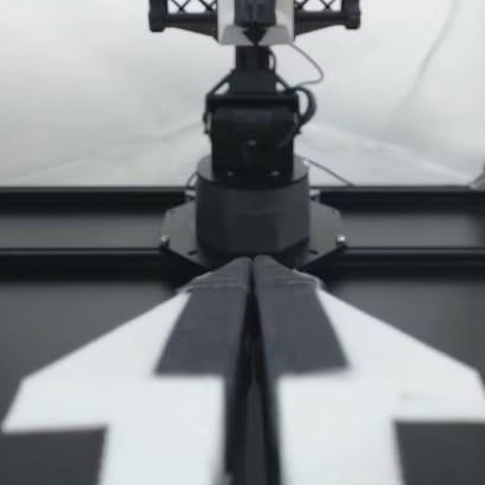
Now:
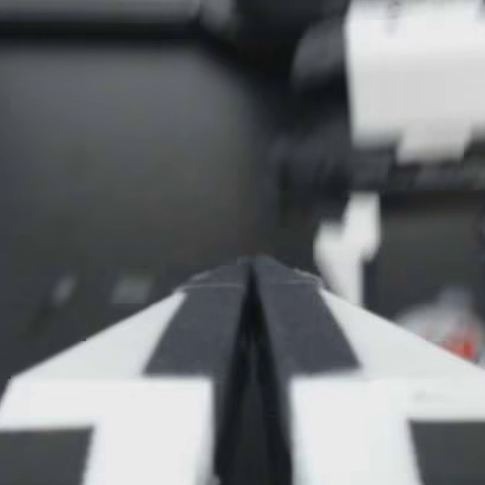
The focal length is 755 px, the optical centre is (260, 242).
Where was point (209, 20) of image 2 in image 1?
[172, 254]
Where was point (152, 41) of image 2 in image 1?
[121, 275]
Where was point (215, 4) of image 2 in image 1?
[177, 241]
